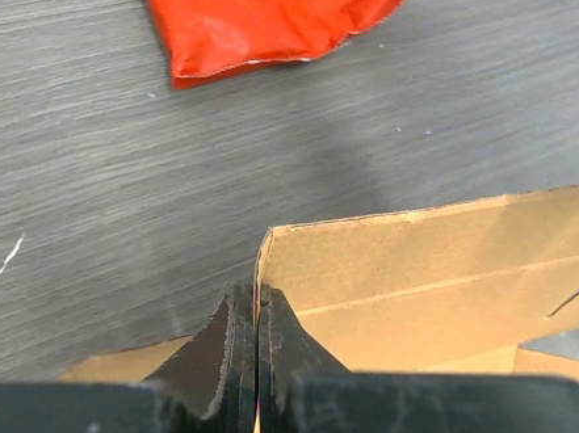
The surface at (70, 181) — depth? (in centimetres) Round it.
It's 26 centimetres away.

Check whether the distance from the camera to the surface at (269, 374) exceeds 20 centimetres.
No

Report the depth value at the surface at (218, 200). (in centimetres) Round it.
It's roughly 28 centimetres from the lens.

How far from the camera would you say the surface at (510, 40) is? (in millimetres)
Roughly 383 millimetres from the viewpoint.

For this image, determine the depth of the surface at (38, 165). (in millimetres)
Around 255 millimetres.

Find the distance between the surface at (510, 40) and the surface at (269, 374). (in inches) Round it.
I get 15 inches.

